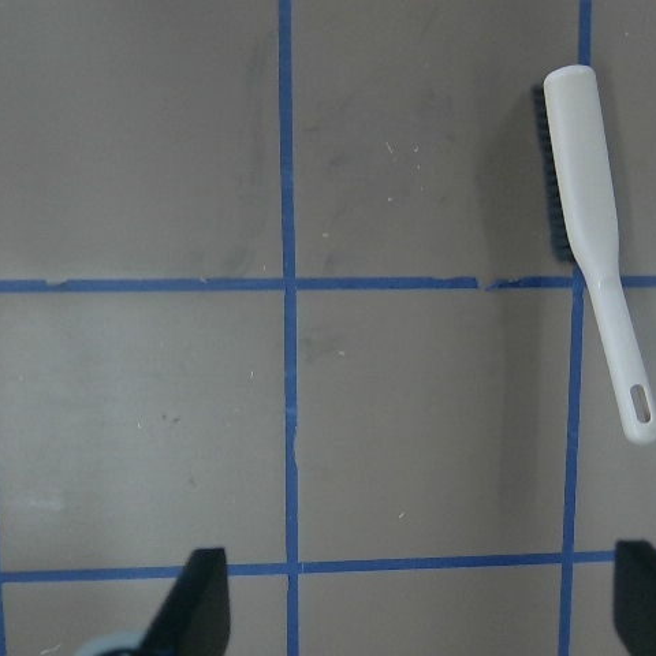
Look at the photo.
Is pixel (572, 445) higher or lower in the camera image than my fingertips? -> higher
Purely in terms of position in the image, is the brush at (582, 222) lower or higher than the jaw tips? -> higher
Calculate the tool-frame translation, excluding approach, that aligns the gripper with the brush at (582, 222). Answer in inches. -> 5.6 inches to the right, 4.1 inches up
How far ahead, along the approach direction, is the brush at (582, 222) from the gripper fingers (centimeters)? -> 31.8 centimeters
